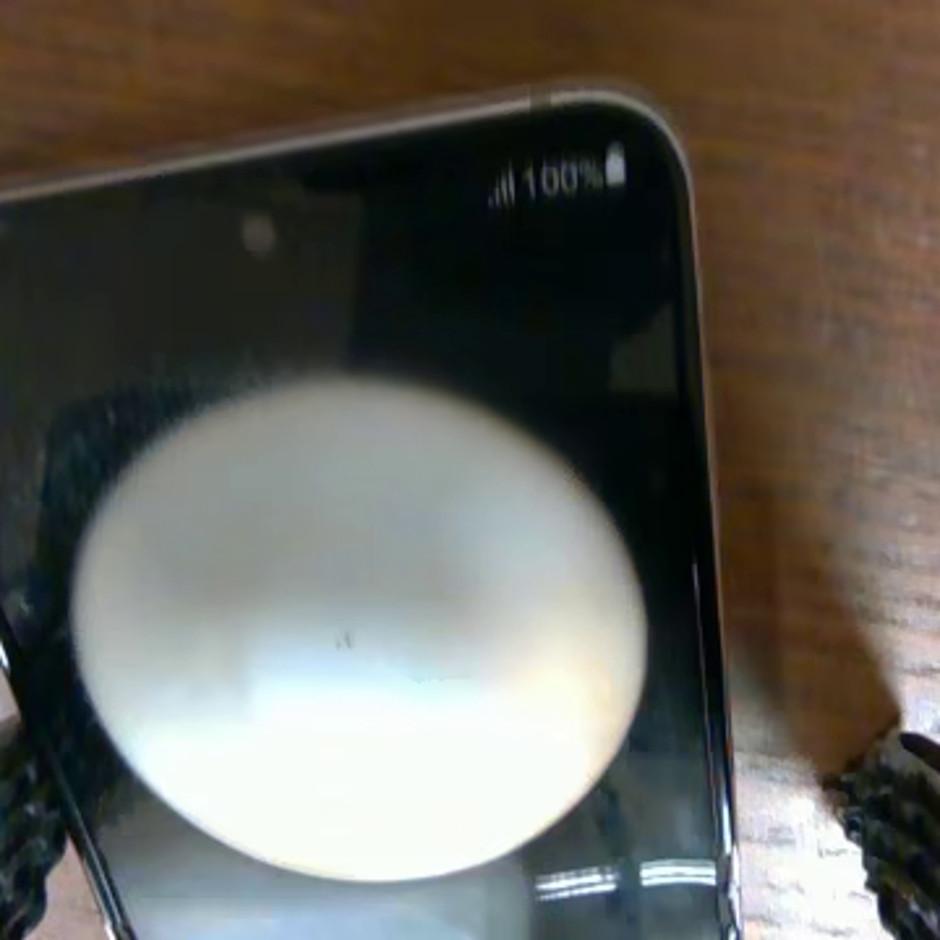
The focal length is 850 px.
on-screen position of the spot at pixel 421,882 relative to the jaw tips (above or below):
Below
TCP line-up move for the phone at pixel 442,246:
Left 0.2 centimeters and up 5.8 centimeters
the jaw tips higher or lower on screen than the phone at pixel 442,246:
Lower
